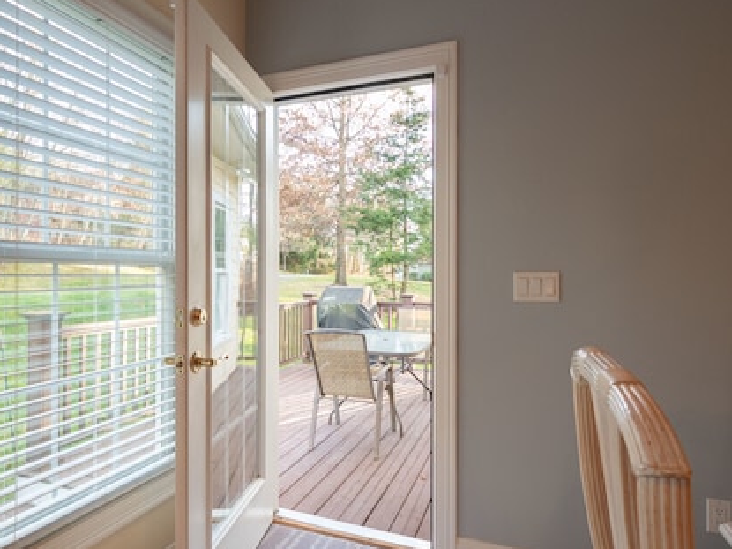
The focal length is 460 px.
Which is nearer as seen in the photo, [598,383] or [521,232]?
[598,383]

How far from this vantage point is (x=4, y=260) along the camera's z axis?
118cm

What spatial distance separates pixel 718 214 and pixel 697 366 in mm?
504

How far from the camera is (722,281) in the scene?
1.58m

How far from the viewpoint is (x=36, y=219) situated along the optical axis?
125 cm

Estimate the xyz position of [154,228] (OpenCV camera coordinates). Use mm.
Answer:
(-794, -170, 1688)

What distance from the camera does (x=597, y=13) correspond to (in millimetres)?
1690

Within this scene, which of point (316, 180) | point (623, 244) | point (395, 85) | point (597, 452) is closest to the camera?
point (597, 452)

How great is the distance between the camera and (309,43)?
2068 mm

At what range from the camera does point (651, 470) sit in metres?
0.41

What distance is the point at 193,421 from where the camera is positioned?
1317mm

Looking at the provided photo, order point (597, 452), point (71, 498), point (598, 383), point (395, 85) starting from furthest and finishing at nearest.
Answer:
point (395, 85) → point (71, 498) → point (597, 452) → point (598, 383)

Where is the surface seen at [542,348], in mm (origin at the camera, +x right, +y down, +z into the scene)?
(647, 276, 1750)

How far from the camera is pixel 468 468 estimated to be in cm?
184

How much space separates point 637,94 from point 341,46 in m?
1.16

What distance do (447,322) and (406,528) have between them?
43.2 inches

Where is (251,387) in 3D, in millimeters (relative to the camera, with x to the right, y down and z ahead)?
(-501, 489, 1970)

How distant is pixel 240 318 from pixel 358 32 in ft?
4.29

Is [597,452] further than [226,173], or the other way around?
[226,173]

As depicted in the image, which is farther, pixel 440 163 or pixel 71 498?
pixel 440 163

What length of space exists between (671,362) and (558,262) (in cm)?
49

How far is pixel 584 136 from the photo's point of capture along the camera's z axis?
5.57 feet

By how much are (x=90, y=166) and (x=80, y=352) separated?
0.58 meters
